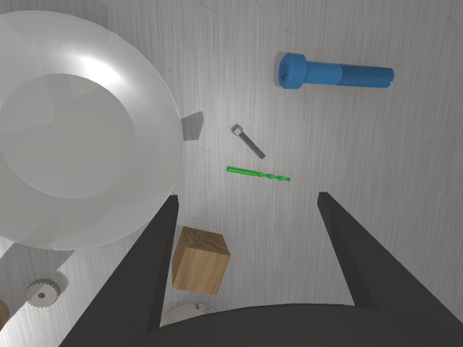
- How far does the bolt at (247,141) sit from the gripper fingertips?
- about 159 mm
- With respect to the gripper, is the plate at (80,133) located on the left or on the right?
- left
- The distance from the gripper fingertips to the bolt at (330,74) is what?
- about 188 mm
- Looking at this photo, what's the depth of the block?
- about 261 mm
